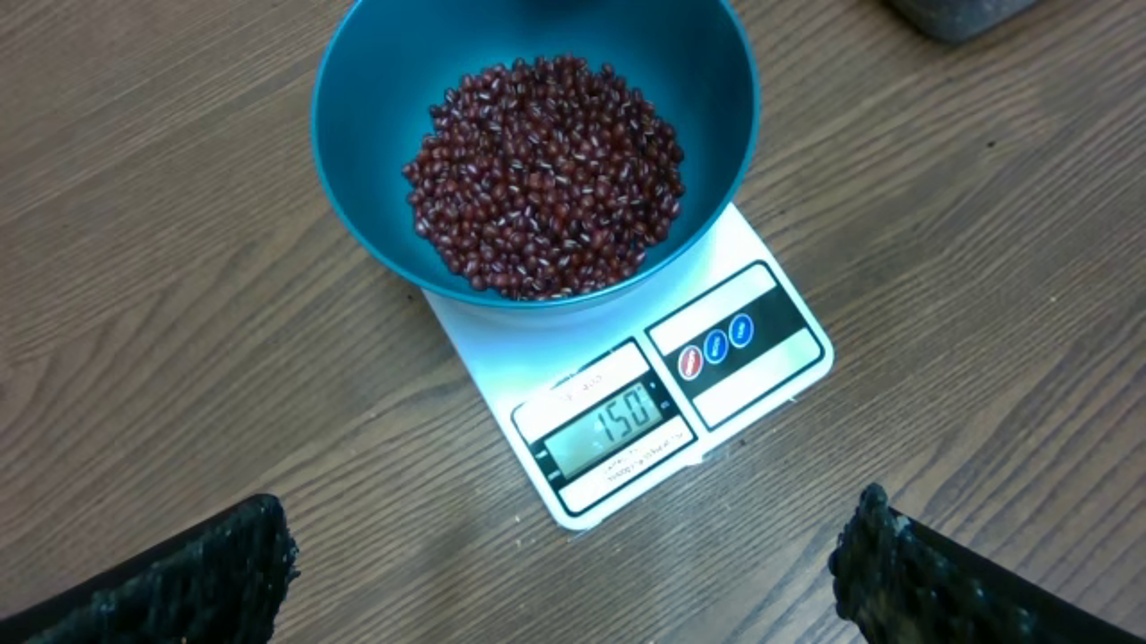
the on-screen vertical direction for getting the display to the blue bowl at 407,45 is up
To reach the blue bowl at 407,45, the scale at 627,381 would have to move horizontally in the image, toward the left.
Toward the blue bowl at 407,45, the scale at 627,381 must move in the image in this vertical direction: up.
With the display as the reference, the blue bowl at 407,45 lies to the left in the picture.
